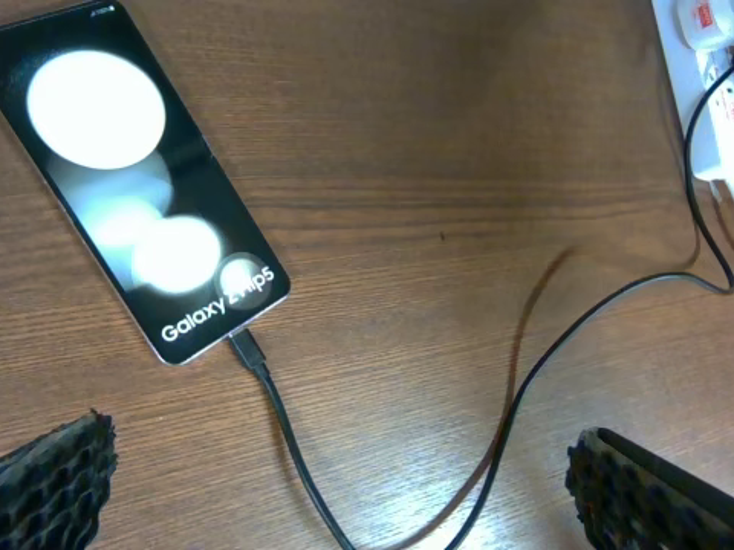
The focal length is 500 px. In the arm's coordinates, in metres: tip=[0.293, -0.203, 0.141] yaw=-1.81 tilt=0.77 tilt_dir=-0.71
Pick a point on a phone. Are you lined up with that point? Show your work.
Phone: pixel (68, 69)
Going straight down, the gripper lands at: (217, 410)
Offset right in the picture ≈ -0.078 m
Offset up in the picture ≈ 0.149 m
Picture right, in the arm's axes = (cos(yaw), sin(yaw)) = (cos(-1.81), sin(-1.81)) = (-0.237, -0.972)
Picture up, in the arm's axes = (-sin(yaw), cos(yaw)) = (0.972, -0.237)
Move = offset right * picture right + offset up * picture up = -0.078 * (-0.237, -0.972) + 0.149 * (0.972, -0.237) = (0.163, 0.041) m
New position = tip + move = (0.293, -0.203) + (0.163, 0.041) = (0.456, -0.162) m
Distance to move = sqrt(0.163^2 + 0.041^2) = 0.168 m
Lined up (within 0.02 m)? 0.168 >= 0.02, so no
